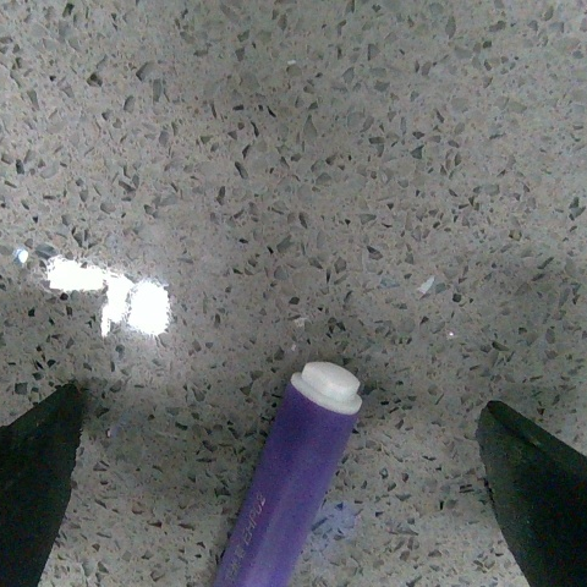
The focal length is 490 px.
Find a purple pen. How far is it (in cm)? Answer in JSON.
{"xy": [322, 402], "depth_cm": 9.3}
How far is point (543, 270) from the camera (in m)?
0.10
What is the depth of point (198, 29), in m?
0.09
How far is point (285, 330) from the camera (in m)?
0.10
